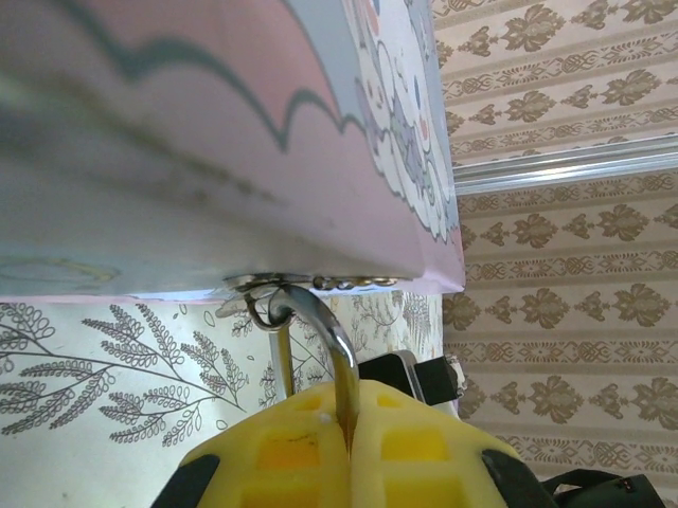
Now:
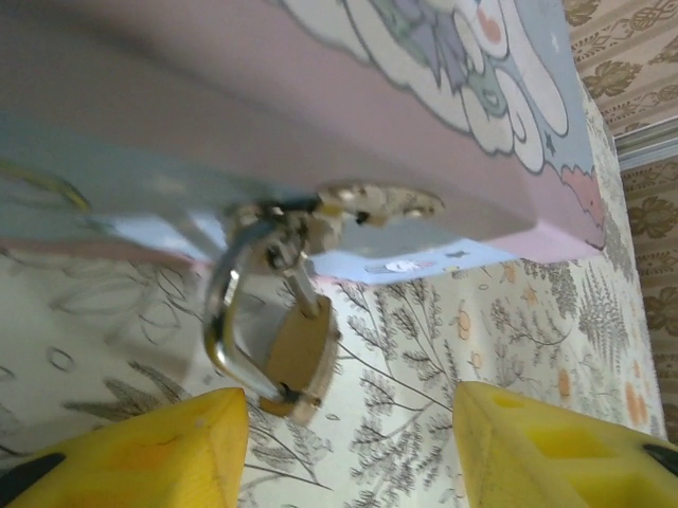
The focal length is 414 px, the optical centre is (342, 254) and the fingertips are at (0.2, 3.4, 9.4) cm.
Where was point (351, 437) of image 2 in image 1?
[261, 375]
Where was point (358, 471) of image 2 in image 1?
[263, 401]
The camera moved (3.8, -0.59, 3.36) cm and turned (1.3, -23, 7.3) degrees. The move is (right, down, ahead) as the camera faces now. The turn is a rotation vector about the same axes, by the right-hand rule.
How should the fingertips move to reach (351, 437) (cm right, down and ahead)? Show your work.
Same point in image 1: (261, 375)
Lens distortion: small
Without the rotation = (261, 375) rotated by (-1.3, 23, -7.3) degrees = (446, 385)
Disparity in x = 446 - 351 = 95 px
Pixels from centre = 446 - 342 = 104 px
Depth = (focal length * move right - pixels from centre * move ahead) / disparity = (414 * 3.8 - 104 * 3.36) / 95 = (1573.2 - 349.44) / 95 = 1223.76 / 95 = 12.9 cm
Right of the camera = (x - centre x) * depth / focal length = (351 - 342) * 12.9 / 414 = 0.3 cm
Down from the camera = (y - centre y) * depth / focal length = (437 - 254) * 12.9 / 414 = 5.7 cm
From the fingertips = (right, down, depth) - fingertips = (0.3, 5.7, 12.9) - (0.2, 3.4, 9.4) = (0.1, 2.3, 3.5) cm
Between the fingers? no
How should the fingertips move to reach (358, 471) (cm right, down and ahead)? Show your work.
Same point in image 1: (263, 401)
Lens distortion: small
Without the rotation = (263, 401) rotated by (-1.3, 23, -7.3) degrees = (452, 412)
Disparity in x = 452 - 358 = 94 px
Pixels from centre = 452 - 342 = 110 px
Depth = (focal length * move right - pixels from centre * move ahead) / disparity = (414 * 3.8 - 110 * 3.36) / 94 = (1573.2 - 369.6) / 94 = 1203.6 / 94 = 12.8 cm
Right of the camera = (x - centre x) * depth / focal length = (358 - 342) * 12.8 / 414 = 0.5 cm
Down from the camera = (y - centre y) * depth / focal length = (471 - 254) * 12.8 / 414 = 6.7 cm
From the fingertips = (right, down, depth) - fingertips = (0.5, 6.7, 12.8) - (0.2, 3.4, 9.4) = (0.3, 3.3, 3.4) cm
Between the fingers? no
